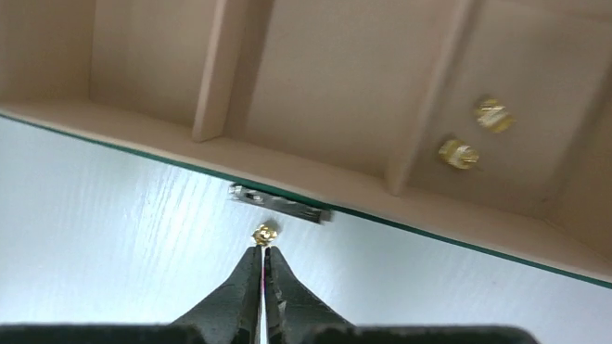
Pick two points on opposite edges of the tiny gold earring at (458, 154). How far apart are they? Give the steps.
Real size ≈ 1.6 cm
Edges: (442, 145), (475, 164)
Size in pixels = √((475 - 442)² + (164 - 145)²) = 38 px
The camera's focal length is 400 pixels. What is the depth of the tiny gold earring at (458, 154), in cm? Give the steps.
Depth = focal length · real size / size in pixels = 400 · 1.6 / 38 = 16.8 cm
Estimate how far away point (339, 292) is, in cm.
20.5
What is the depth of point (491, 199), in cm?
17.3
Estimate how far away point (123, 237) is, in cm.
22.2
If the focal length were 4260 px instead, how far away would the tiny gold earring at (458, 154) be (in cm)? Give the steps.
Depth = focal length · real size / size in pixels = 4260 · 1.6 / 38 = 179.4 cm
